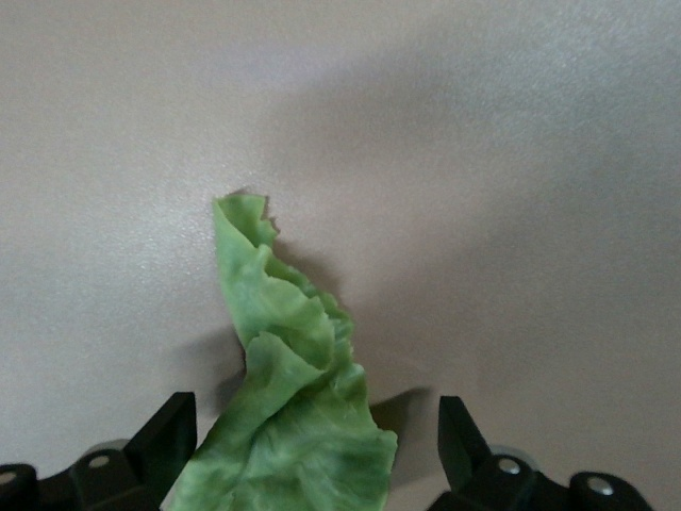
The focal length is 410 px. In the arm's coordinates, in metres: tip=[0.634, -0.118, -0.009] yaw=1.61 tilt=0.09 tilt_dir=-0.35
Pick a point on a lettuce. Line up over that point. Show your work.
Lettuce: pixel (296, 442)
Spot straight below the gripper: (318, 416)
Gap right in the image ≈ -0.006 m
Gap up in the image ≈ 0.002 m
Image right, in the arm's axes = (cos(yaw), sin(yaw)) = (cos(1.61), sin(1.61)) = (-0.039, 0.999)
Image up, in the arm's axes = (-sin(yaw), cos(yaw)) = (-0.999, -0.039)
Move = gap right × image right + gap up × image up = -0.006 × (-0.039, 0.999) + 0.002 × (-0.999, -0.039) = (-0.002, -0.006) m
New position = tip + move = (0.634, -0.118) + (-0.002, -0.006) = (0.632, -0.124) m
Length of the move = √((-0.002)² + (-0.006)²) = 0.006 m
Lined up to begin with (within 0.02 m)? 0.006 < 0.02, so yes
